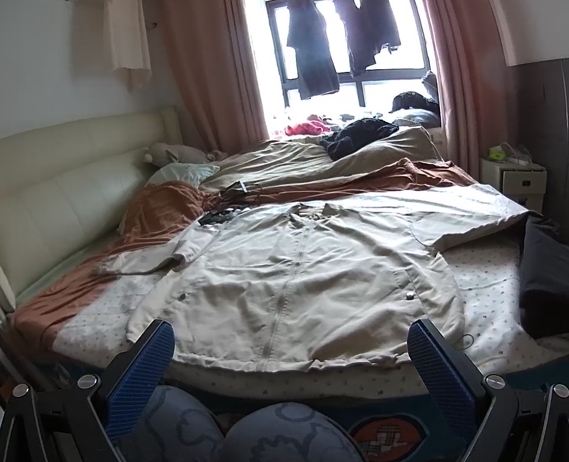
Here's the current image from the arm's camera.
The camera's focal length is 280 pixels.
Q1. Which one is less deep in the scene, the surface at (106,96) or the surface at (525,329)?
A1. The surface at (525,329).

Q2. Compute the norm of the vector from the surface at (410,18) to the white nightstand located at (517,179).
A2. ~1.99 m

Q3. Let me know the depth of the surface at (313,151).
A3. Its depth is about 1.71 m.

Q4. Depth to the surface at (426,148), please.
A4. 1.35 m, roughly.

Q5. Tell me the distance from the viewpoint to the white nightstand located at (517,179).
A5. The camera is 1.24 m from the white nightstand located at (517,179).

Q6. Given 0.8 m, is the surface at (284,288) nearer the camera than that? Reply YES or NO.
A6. YES

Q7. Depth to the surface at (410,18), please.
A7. 2.00 m.

